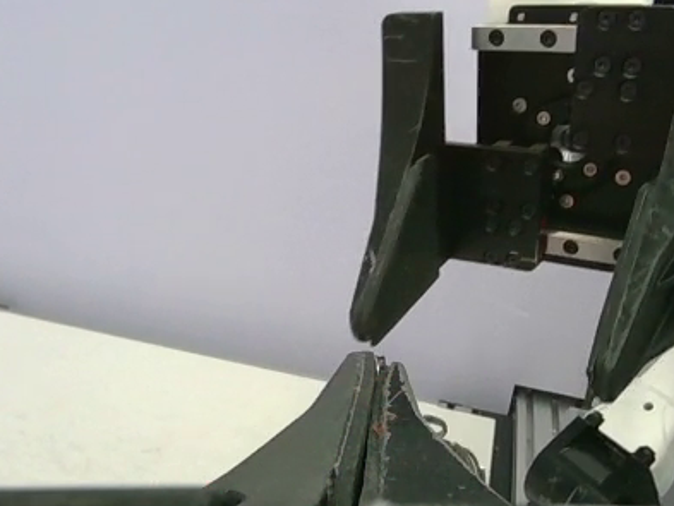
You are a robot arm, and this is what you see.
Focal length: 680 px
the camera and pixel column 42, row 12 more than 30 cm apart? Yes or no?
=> yes
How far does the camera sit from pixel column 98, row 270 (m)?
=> The depth is 0.890 m.
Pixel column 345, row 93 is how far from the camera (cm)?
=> I'd estimate 73.5 cm.
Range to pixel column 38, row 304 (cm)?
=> I'd estimate 93.2 cm.
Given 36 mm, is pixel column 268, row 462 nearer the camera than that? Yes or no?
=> no
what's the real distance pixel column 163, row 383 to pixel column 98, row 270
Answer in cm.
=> 21.4 cm
